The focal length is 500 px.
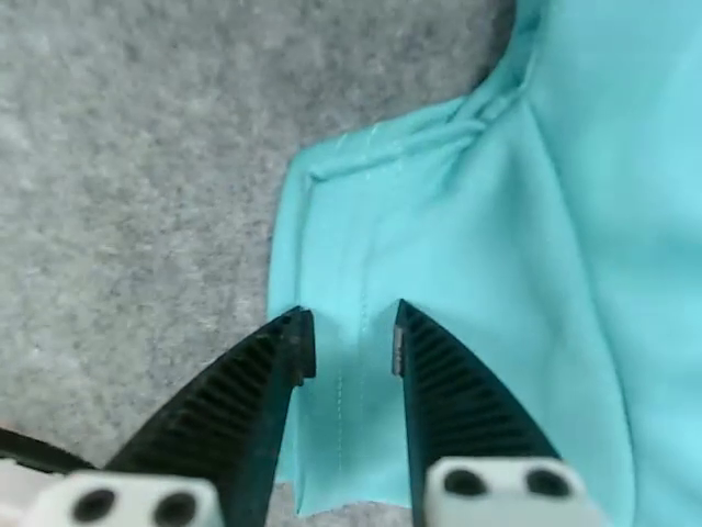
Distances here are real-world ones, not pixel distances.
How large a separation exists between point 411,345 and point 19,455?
13.2 cm

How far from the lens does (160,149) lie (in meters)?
0.109

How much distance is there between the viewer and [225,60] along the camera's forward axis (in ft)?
0.325

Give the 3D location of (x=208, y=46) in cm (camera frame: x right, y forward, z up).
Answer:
(-2.7, 9.8, 4.1)

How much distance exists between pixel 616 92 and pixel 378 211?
5.3 cm

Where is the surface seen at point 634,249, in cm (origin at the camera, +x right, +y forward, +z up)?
(6.5, 11.3, 0.2)

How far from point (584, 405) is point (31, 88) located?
149 mm

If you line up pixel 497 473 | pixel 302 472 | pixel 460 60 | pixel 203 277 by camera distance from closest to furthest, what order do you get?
1. pixel 497 473
2. pixel 460 60
3. pixel 203 277
4. pixel 302 472

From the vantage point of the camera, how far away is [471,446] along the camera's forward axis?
0.278 feet

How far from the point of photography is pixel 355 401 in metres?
0.139

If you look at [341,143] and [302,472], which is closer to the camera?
[341,143]

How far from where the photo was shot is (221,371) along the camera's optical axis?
0.104m

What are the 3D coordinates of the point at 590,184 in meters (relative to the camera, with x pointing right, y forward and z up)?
(0.053, 0.108, 0.016)

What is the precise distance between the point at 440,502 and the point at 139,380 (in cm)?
10.0

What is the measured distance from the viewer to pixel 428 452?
0.278ft

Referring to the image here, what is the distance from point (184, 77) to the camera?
0.331 feet

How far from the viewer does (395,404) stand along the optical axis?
0.454ft

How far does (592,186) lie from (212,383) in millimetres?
90

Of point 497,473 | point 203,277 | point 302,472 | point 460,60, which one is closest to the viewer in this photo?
point 497,473

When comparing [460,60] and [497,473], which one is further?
[460,60]

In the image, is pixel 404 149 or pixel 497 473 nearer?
pixel 497 473

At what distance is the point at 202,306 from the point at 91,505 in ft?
0.199

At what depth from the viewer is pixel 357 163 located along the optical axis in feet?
0.355
